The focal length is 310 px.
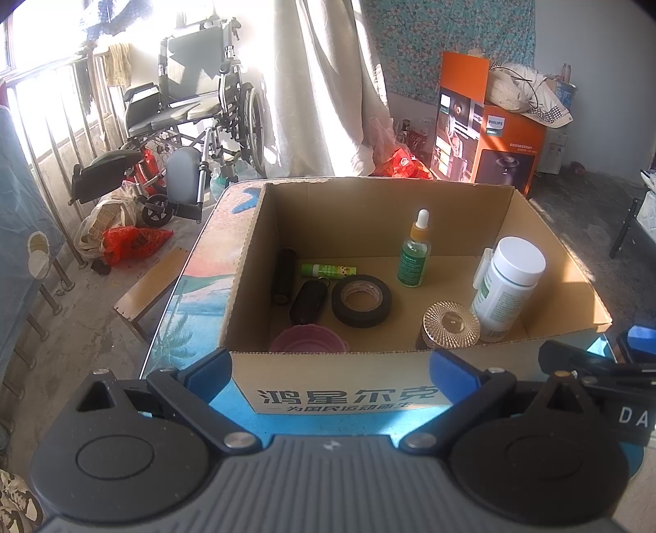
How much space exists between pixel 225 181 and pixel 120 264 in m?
0.616

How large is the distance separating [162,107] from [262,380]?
1.729 meters

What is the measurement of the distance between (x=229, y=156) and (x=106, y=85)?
1.011 meters

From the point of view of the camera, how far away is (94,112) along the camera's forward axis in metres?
1.129

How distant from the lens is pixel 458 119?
1281 mm

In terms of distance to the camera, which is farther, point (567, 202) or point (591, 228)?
point (567, 202)

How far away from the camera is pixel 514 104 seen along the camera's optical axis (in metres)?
1.002

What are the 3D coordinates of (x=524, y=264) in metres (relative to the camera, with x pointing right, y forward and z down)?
(0.175, 0.237, -0.013)

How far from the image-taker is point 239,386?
206 millimetres

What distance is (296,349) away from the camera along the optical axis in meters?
0.287

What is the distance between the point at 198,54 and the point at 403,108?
1.286 m

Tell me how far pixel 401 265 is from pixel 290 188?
15.7 cm

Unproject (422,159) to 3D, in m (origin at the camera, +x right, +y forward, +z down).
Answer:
(0.595, 1.801, -0.769)

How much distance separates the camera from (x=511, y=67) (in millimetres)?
1079

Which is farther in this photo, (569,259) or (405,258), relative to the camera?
(405,258)

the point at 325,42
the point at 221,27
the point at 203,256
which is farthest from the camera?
the point at 221,27

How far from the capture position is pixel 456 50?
1418mm

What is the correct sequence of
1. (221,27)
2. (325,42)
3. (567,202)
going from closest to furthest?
1. (325,42)
2. (221,27)
3. (567,202)

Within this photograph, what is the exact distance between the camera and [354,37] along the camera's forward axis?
94.7cm

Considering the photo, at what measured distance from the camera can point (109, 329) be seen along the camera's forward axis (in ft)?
2.962

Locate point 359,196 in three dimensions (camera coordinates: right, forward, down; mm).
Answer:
(33, 343, -95)

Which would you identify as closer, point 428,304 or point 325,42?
point 428,304

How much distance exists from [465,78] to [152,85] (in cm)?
156.8
